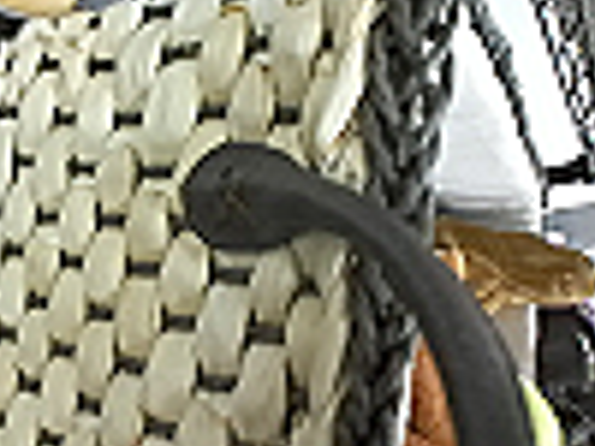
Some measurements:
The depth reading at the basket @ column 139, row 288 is 15.7 cm.
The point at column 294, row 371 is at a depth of 13.3 cm.
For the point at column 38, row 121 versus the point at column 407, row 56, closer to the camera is the point at column 407, row 56.
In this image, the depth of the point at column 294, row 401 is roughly 13.2 cm.
